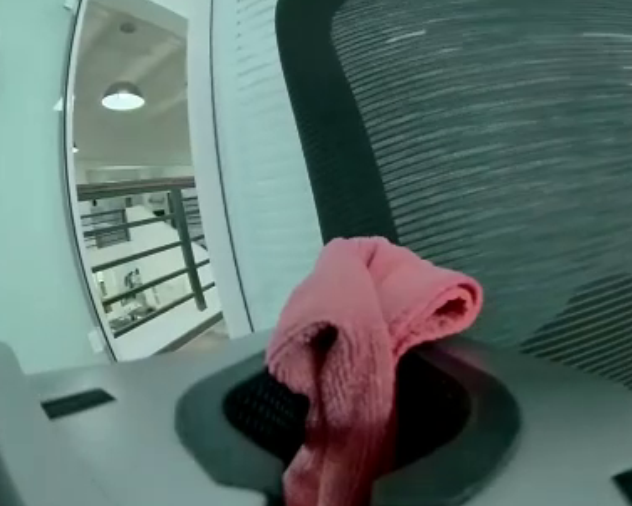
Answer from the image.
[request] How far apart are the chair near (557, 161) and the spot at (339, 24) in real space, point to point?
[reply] 0.178 meters
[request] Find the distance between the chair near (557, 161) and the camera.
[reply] 0.099 meters
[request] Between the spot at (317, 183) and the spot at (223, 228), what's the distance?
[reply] 0.256 meters
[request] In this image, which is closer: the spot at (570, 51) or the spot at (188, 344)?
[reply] the spot at (570, 51)
